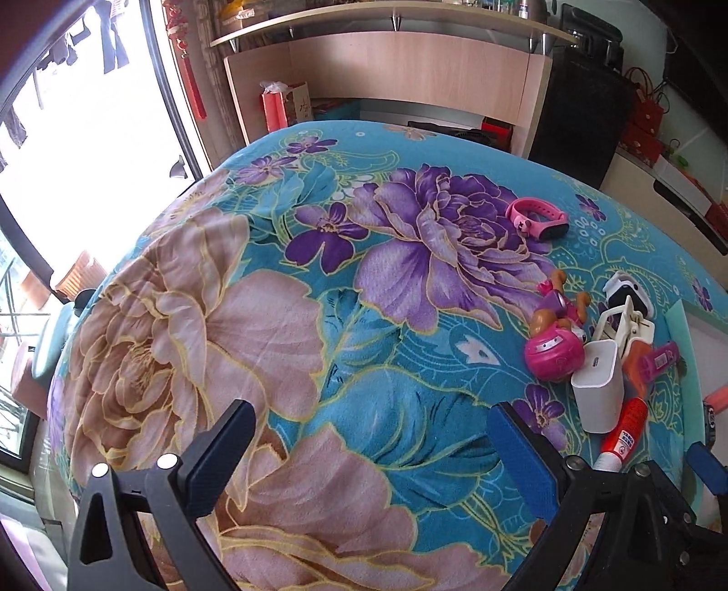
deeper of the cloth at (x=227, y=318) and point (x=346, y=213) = point (x=346, y=213)
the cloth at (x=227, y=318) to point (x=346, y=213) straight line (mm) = 129
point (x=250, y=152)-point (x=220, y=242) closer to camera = point (x=220, y=242)
